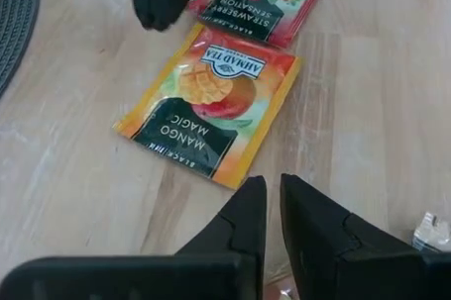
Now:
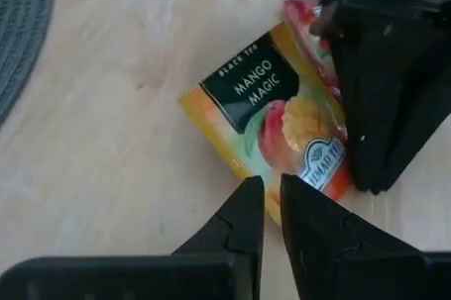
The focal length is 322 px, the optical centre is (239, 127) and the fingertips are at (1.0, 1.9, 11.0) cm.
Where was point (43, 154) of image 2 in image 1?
[30, 111]
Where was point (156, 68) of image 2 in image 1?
[114, 37]
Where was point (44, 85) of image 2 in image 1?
[32, 63]
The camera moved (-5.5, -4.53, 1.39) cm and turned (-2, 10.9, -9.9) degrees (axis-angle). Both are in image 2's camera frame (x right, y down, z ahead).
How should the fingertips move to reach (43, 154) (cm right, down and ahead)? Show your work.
Same point in image 1: (30, 111)
Lens distortion: small
With the camera's turn undone = (30, 111) rotated by (2, -10.9, 9.9) degrees = (-63, 49)
Disparity in x = -63 - 43 = -106 px
Pixels from centre = -63 - 239 = -302 px
Depth = (focal length * move right - pixels from centre * move ahead) / disparity = (322 * (-5.5) - (-302) * 1.39) / (-106) = (-1771 - (-419.78)) / (-106) = -1351.22 / (-106) = 12.7 cm
Right of the camera = (x - centre x) * depth / focal length = (43 - 239) * 12.7 / 322 = -7.7 cm
Down from the camera = (y - centre y) * depth / focal length = (154 - 127) * 12.7 / 322 = 1.1 cm
Offset = (right, down, depth) - fingertips = (-7.7, 1.1, 12.7) - (1.0, 1.9, 11.0) = (-8.7, -0.8, 1.7) cm
If I closed now, would that point be between the fingertips? no
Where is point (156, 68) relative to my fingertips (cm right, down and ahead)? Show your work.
Same point in image 1: (114, 37)
Lens distortion: small
With the camera's turn undone = (114, 37) rotated by (2, -10.9, 9.9) degrees = (56, -13)
Disparity in x = 56 - 156 = -100 px
Pixels from centre = 56 - 239 = -183 px
Depth = (focal length * move right - pixels from centre * move ahead) / disparity = (322 * (-5.5) - (-183) * 1.39) / (-100) = (-1771 - (-254.37)) / (-100) = -1516.63 / (-100) = 15.2 cm
Right of the camera = (x - centre x) * depth / focal length = (156 - 239) * 15.2 / 322 = -3.9 cm
Down from the camera = (y - centre y) * depth / focal length = (68 - 127) * 15.2 / 322 = -2.8 cm
Offset = (right, down, depth) - fingertips = (-3.9, -2.8, 15.2) - (1.0, 1.9, 11.0) = (-4.9, -4.7, 4.2) cm
If I closed now, would that point be between the fingertips? no
